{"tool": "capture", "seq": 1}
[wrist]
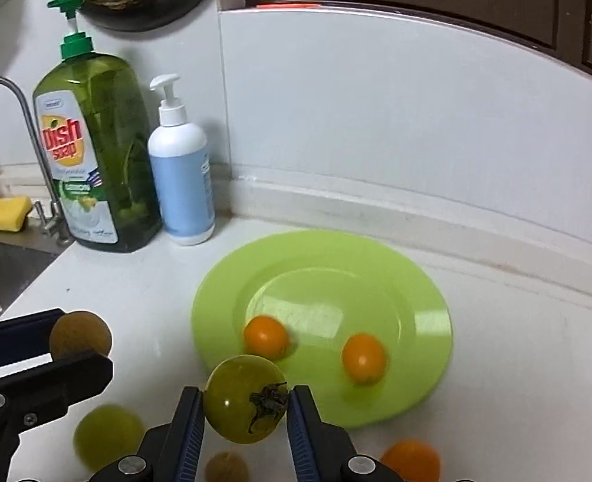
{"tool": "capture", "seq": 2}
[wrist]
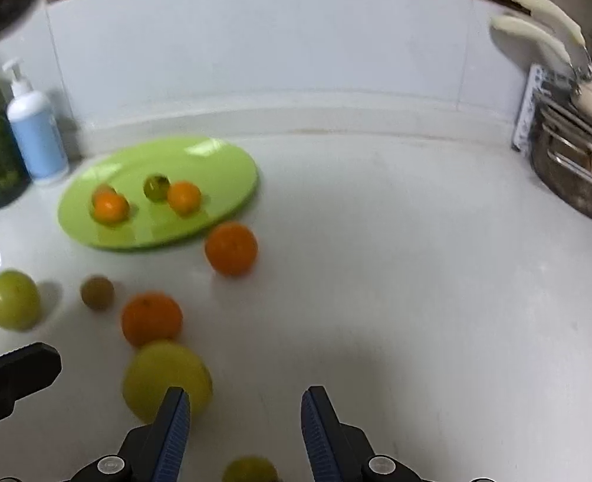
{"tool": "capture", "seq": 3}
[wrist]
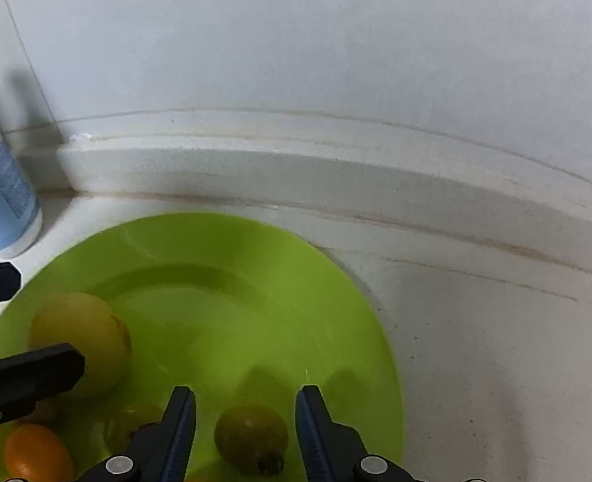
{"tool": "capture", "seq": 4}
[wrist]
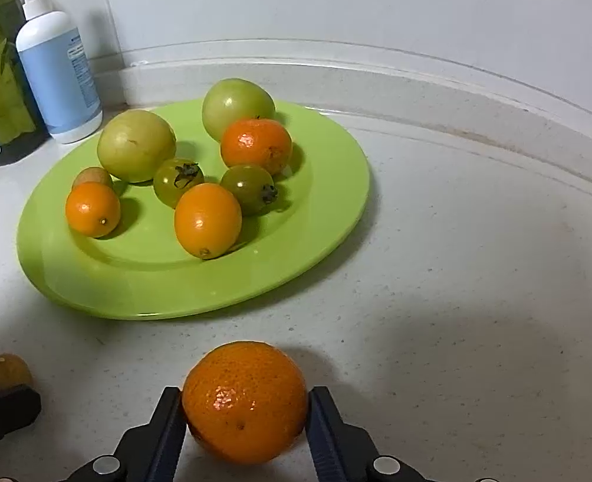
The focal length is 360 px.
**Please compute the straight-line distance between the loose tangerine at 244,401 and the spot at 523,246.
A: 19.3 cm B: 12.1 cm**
A

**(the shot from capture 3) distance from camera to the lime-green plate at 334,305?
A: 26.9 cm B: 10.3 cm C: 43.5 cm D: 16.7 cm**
D

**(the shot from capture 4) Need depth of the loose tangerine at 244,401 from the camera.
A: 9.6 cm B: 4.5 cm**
A

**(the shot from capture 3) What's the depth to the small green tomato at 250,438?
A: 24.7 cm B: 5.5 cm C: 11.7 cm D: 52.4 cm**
C

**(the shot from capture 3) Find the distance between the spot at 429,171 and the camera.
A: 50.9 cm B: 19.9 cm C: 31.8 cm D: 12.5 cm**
B

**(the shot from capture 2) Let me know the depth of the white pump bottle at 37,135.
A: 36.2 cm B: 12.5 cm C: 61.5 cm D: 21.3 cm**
A

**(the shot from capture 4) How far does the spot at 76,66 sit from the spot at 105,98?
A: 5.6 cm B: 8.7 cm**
B

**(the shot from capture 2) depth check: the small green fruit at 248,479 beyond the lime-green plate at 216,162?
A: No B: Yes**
A

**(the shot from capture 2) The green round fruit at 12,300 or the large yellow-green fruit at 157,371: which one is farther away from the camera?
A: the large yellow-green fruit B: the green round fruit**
B

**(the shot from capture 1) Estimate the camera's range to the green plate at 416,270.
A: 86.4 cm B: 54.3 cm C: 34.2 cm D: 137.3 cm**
C

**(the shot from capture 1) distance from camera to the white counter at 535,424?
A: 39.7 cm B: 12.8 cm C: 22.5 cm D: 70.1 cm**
C

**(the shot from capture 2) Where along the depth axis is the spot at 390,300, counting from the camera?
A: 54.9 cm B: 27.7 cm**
B

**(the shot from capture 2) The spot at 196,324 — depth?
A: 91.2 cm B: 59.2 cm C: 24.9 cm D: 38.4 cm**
C

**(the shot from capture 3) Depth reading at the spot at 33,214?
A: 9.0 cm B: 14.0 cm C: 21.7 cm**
C

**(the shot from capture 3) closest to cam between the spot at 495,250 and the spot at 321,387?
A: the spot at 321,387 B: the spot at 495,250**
A

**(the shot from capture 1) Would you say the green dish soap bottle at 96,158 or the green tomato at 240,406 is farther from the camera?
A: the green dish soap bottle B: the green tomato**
A

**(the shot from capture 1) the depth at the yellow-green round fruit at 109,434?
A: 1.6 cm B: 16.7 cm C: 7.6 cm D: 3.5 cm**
B

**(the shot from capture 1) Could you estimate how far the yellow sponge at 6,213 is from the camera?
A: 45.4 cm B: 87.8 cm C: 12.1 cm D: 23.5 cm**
A

